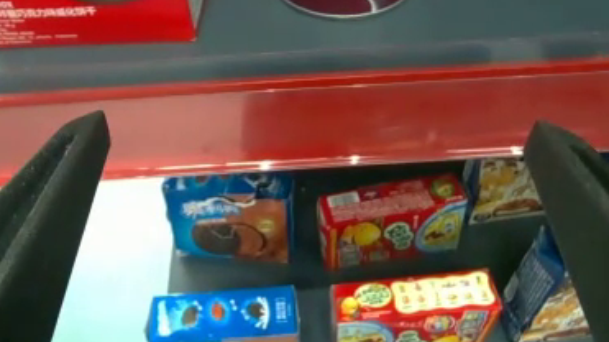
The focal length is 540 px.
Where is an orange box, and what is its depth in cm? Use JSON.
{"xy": [432, 313], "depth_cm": 46.0}
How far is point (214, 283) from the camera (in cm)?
56.1
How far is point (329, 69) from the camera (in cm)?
20.8
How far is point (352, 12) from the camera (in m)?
0.22
